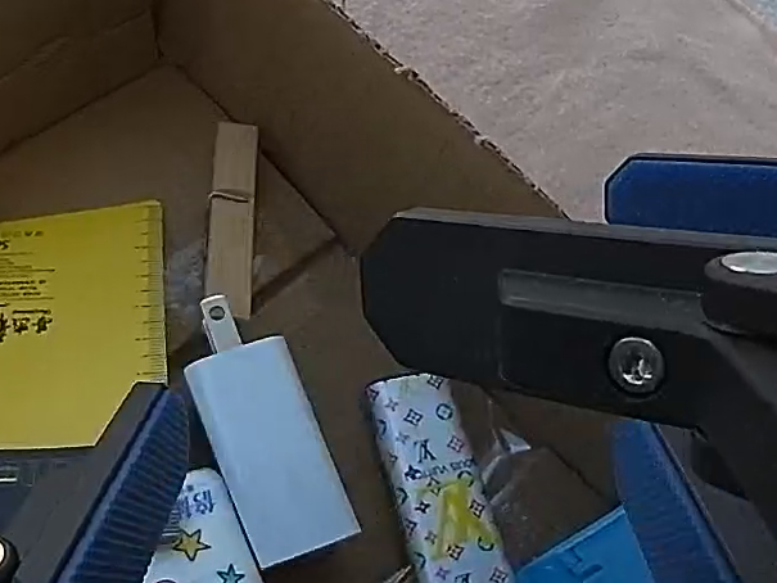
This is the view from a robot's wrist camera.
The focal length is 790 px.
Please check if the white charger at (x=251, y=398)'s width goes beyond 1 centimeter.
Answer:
yes
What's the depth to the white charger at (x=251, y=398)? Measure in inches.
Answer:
Looks like 6.3 inches.
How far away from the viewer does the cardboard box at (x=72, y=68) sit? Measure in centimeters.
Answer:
About 21.1 centimeters from the camera.
